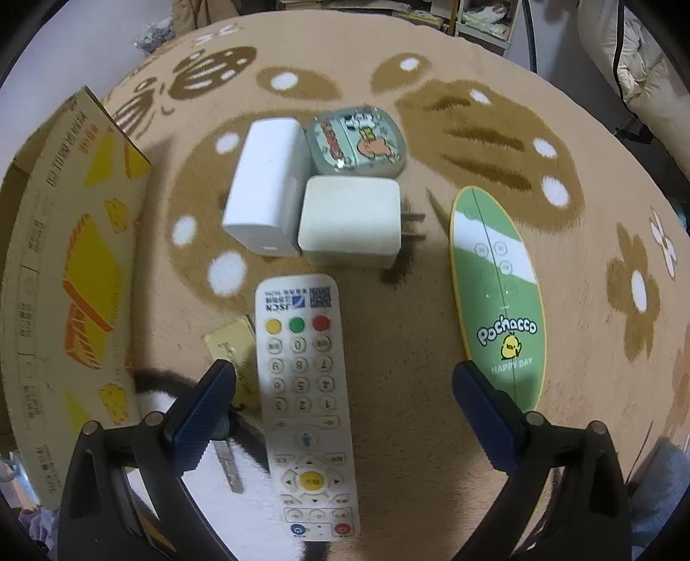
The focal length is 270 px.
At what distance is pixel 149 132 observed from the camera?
0.18 meters

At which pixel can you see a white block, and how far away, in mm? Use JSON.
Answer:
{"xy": [265, 188], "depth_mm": 109}

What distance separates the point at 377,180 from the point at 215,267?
108mm

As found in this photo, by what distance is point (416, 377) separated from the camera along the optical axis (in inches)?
5.06

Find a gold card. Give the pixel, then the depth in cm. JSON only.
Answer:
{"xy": [230, 350], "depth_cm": 13.6}

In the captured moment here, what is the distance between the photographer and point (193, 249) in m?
0.15

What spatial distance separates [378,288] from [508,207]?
0.10 meters

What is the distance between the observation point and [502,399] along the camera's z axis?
0.240ft

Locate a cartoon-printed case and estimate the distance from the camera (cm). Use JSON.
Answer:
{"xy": [355, 145], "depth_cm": 13.7}

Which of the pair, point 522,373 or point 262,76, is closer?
point 522,373

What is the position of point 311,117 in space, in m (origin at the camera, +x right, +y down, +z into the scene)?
(-0.024, -0.129, 0.173)

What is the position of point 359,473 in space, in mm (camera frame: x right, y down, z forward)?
(9, 101, 118)

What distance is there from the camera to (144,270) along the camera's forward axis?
0.498 feet

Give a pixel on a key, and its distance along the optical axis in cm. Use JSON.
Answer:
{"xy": [228, 468], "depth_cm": 11.9}

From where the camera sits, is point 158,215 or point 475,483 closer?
point 475,483

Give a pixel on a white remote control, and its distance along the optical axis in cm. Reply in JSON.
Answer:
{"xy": [304, 401], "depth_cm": 11.4}

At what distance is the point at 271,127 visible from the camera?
0.377 feet

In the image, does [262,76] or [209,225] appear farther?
[262,76]

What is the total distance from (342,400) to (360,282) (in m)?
0.06

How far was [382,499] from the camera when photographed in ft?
0.37

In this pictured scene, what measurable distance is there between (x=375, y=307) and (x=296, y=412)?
0.219 ft

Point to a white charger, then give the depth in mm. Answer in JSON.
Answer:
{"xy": [349, 220], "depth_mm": 129}

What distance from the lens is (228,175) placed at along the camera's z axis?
0.537 ft
